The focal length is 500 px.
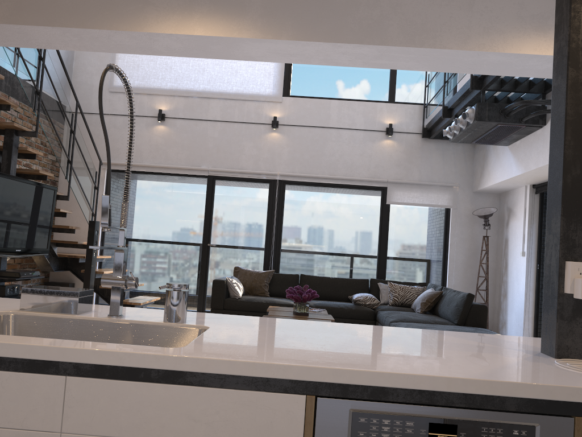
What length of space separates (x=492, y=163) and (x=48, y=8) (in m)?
5.52

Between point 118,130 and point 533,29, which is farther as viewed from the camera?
point 118,130

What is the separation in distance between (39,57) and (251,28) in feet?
10.4

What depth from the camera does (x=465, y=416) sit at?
117 centimetres

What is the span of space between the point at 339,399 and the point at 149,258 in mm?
6752

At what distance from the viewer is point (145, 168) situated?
298 inches

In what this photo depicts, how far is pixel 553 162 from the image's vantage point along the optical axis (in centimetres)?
162

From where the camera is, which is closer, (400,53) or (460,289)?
(400,53)

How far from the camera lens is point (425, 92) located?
7.45m

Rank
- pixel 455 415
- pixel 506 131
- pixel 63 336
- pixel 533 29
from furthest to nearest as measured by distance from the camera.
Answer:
pixel 506 131
pixel 533 29
pixel 63 336
pixel 455 415

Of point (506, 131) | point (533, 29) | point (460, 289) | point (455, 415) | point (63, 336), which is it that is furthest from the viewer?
point (460, 289)

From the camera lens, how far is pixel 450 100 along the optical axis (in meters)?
6.19

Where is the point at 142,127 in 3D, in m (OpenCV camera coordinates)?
(-2.24, -1.49, 7.61)

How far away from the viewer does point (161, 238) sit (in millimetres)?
7569

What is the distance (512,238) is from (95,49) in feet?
18.6

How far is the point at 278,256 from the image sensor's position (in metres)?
7.50

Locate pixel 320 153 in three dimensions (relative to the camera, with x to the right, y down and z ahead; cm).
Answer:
(44, -108, 750)

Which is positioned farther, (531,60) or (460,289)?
(460,289)

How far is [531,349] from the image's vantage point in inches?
65.4

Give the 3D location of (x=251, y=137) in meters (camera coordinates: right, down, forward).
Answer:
(-0.59, -1.32, 7.55)

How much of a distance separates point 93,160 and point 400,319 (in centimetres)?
513

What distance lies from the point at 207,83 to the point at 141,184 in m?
1.82

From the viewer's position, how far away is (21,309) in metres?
1.72
